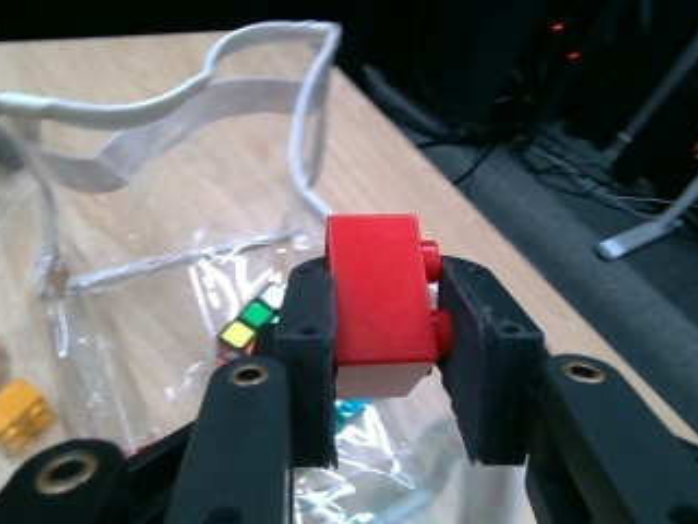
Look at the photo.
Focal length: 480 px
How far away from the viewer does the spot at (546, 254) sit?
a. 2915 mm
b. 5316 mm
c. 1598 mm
c
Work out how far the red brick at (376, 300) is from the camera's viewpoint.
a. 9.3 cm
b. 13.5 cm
a
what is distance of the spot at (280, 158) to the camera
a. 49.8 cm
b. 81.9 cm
a
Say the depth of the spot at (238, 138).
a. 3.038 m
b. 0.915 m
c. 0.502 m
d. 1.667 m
c
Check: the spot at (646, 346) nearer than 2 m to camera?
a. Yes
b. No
a
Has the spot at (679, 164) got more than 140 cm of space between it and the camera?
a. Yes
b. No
a
